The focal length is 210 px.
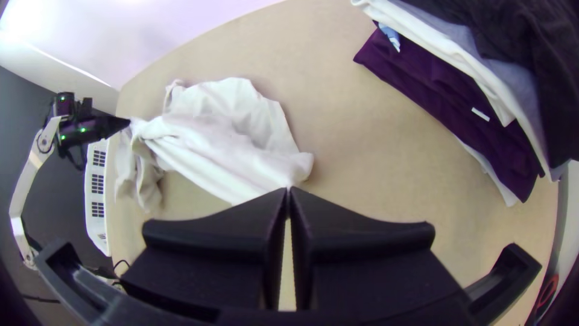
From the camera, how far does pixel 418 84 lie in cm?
21.9

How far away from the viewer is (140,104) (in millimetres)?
500

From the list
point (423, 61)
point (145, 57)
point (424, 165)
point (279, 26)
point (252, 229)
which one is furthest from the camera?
point (145, 57)

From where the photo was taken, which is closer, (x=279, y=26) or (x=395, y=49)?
(x=395, y=49)

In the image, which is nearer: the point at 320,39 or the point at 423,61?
the point at 423,61

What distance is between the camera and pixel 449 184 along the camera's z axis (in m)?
0.201

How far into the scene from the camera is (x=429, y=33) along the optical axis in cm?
14.9

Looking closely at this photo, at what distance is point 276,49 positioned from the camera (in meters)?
0.346

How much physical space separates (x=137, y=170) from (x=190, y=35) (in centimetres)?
49.5

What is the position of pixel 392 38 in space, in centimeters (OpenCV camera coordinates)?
(12.9, -12.5, 21.6)

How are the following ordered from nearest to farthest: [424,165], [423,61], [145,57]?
[423,61], [424,165], [145,57]

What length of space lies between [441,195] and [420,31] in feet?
0.639

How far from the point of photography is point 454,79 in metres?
0.160

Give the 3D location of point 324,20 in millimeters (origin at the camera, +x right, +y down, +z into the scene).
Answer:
(61, -211, 325)

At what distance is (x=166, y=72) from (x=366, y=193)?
0.555 metres

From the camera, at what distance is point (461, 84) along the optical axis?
157 millimetres

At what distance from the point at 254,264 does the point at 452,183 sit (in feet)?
0.889

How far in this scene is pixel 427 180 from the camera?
21.5cm

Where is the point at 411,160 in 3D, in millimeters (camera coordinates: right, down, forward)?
(153, 28, 229)

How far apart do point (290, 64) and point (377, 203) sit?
0.815ft

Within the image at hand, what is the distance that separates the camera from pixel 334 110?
28.2 cm

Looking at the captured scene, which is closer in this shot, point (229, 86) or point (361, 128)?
point (361, 128)

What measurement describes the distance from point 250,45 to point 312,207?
0.377 metres
